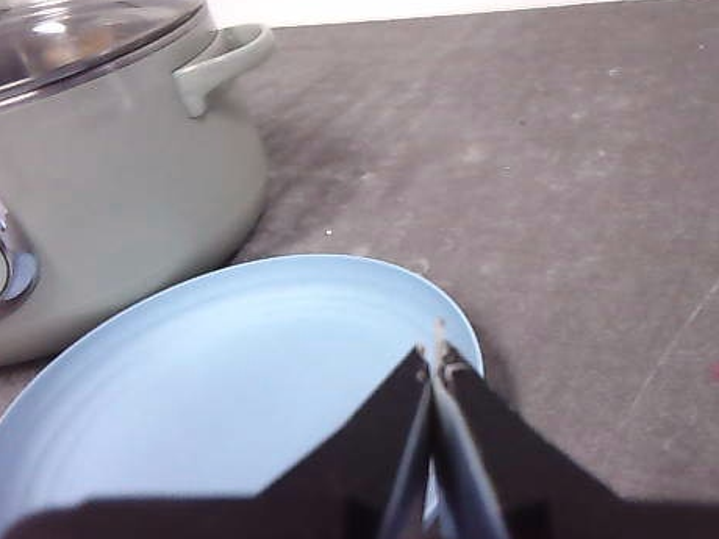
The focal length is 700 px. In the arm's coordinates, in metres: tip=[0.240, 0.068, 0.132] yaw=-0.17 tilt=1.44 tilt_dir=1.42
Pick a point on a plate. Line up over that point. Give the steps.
Plate: at (202, 400)
Spot straight below the gripper: below the picture
Gap right in the picture ≈ -0.116 m
Gap up in the picture ≈ 0.129 m
Picture right, in the arm's axes = (cos(yaw), sin(yaw)) = (cos(-0.17), sin(-0.17)) = (0.986, -0.169)
Picture up, in the arm's axes = (-sin(yaw), cos(yaw)) = (0.169, 0.986)
Move = gap right × picture right + gap up × picture up = -0.116 × (0.986, -0.169) + 0.129 × (0.169, 0.986) = (-0.093, 0.147) m
Goal = tip + move = (0.240, 0.068) + (-0.093, 0.147) = (0.147, 0.215) m
Length of the move = √((-0.093)² + 0.147²) = 0.174 m
Lined up before moving (within 0.02 m)? 0.174 ≥ 0.02, so no
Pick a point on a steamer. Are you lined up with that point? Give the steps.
Steamer: at (80, 189)
Spot straight below the gripper: below the picture
Gap right in the picture ≈ -0.163 m
Gap up in the picture ≈ 0.179 m
Picture right, in the arm's axes = (cos(yaw), sin(yaw)) = (cos(-0.17), sin(-0.17)) = (0.986, -0.169)
Picture up, in the arm's axes = (-sin(yaw), cos(yaw)) = (0.169, 0.986)
Move = gap right × picture right + gap up × picture up = -0.163 × (0.986, -0.169) + 0.179 × (0.169, 0.986) = (-0.130, 0.204) m
Goal = tip + move = (0.240, 0.068) + (-0.130, 0.204) = (0.110, 0.272) m
Length of the move = √((-0.130)² + 0.204²) = 0.242 m
Lined up (within 0.02 m)? 0.242 ≥ 0.02, so no
